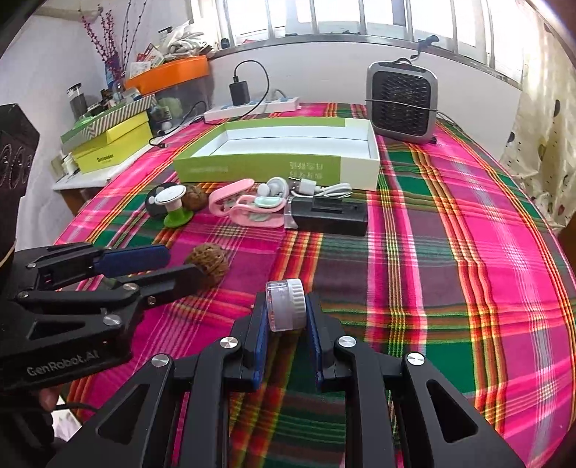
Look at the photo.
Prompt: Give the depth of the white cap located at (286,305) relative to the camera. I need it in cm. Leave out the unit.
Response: 10.4

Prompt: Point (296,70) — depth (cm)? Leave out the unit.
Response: 55.6

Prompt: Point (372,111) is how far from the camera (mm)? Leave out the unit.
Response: 306

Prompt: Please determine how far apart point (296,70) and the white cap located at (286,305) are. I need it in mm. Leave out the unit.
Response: 695

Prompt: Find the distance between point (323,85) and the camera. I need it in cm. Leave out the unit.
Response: 56.4

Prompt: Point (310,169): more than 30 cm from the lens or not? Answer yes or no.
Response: No.

